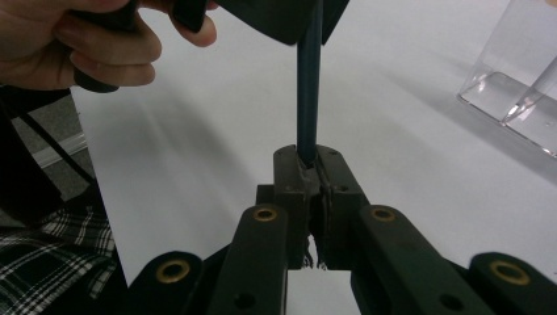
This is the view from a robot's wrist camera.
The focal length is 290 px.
If I'm looking through this camera, how far away is point (336, 110) in centimetres? 25.2 centimeters
Please report the distance between the lens and the box at (519, 79). I need it in centimetres. 20.2 centimeters
depth from camera for point (555, 117)
I need it in centimetres. 19.6 centimeters
How far does the camera sit from point (133, 196) in centimetres? 21.7 centimeters
Is point (530, 194) at less than 30 centimeters from the camera? Write 1 for yes and 0 for no. 1
In this picture, how far from the camera is point (57, 295) in centimetres? 20.6 centimeters
distance camera point (371, 106)
I need it in centimetres. 25.2 centimeters
